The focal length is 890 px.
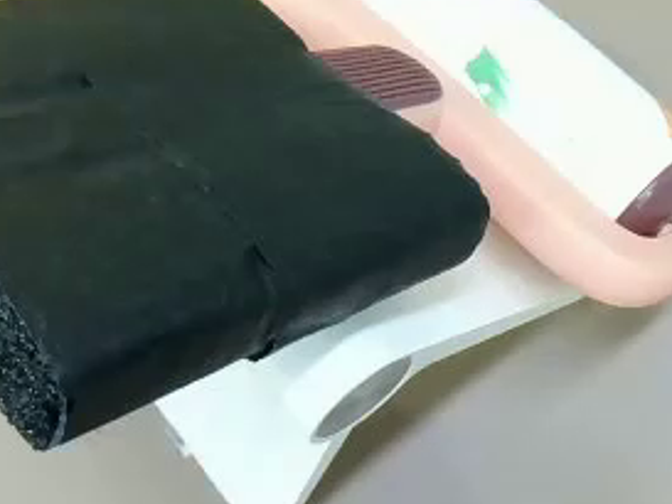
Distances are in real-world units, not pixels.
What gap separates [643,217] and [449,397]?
0.08 meters

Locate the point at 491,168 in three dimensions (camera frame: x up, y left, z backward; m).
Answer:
(0.018, -0.031, -0.181)

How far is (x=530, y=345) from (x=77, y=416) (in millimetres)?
162

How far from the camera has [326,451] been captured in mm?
195

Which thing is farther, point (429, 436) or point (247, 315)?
point (429, 436)

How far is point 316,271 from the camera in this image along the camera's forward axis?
126mm

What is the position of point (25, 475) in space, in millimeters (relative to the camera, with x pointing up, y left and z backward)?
(-67, 99, -262)

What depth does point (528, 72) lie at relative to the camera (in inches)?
7.66

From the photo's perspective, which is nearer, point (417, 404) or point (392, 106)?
point (392, 106)

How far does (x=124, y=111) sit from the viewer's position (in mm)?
132

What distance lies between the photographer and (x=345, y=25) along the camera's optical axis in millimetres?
202

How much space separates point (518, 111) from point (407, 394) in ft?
0.29

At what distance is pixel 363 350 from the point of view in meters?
0.15

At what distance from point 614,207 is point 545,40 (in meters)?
0.04

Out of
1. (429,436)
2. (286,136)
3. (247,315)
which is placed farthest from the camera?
(429,436)

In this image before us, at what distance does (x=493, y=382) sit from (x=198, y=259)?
0.466 feet

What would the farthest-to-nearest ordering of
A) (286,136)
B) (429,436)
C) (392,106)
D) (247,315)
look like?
(429,436), (392,106), (286,136), (247,315)

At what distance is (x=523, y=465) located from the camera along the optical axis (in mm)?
230

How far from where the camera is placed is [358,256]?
13.2 cm

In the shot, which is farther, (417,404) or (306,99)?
(417,404)

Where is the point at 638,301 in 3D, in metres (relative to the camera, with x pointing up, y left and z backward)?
(-0.009, -0.062, -0.174)

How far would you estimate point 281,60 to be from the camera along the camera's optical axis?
15.7cm
